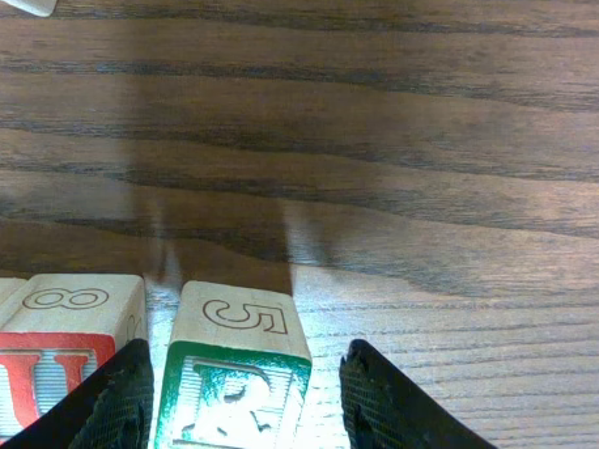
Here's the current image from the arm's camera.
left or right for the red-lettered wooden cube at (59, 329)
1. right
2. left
2

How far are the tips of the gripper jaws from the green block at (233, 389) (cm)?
0.8 centimetres

